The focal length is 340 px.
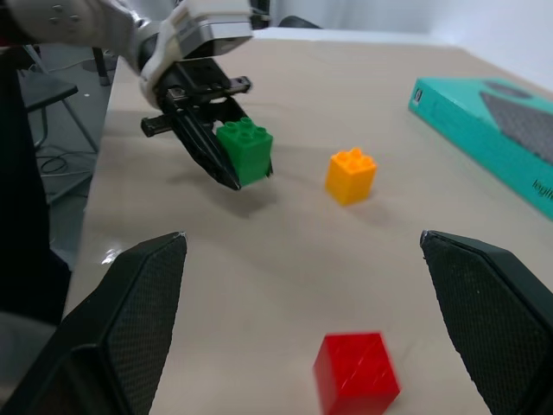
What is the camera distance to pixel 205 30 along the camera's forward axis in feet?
0.720

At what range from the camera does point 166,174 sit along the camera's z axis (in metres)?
0.318

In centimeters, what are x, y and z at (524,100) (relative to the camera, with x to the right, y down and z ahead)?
(33.3, -13.8, 45.0)

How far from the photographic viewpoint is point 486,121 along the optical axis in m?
0.382

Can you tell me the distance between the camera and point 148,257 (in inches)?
2.95

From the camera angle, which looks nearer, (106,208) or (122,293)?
(122,293)

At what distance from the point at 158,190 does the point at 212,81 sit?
0.103 meters

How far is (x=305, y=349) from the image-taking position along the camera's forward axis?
202 mm

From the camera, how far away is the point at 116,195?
0.953ft

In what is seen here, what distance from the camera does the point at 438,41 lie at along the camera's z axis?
85.2 centimetres

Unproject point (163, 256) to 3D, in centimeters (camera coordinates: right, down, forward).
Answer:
(-2.6, 1.2, 8.2)

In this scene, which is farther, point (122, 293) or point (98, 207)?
point (98, 207)

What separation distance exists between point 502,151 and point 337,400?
336 millimetres

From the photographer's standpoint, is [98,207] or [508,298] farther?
[98,207]

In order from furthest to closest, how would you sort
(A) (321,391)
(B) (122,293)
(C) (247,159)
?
(C) (247,159)
(A) (321,391)
(B) (122,293)

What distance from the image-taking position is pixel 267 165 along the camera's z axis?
0.285 meters

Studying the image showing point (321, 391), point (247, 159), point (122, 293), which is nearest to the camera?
point (122, 293)

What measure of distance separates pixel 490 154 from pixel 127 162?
38.4 centimetres

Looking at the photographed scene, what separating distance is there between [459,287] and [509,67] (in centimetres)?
82.3

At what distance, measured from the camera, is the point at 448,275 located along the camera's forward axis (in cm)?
8.7

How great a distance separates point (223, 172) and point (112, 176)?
0.388ft

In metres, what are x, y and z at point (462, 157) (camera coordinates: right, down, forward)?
(0.224, -0.056, 0.402)

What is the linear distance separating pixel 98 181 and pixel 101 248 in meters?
0.083
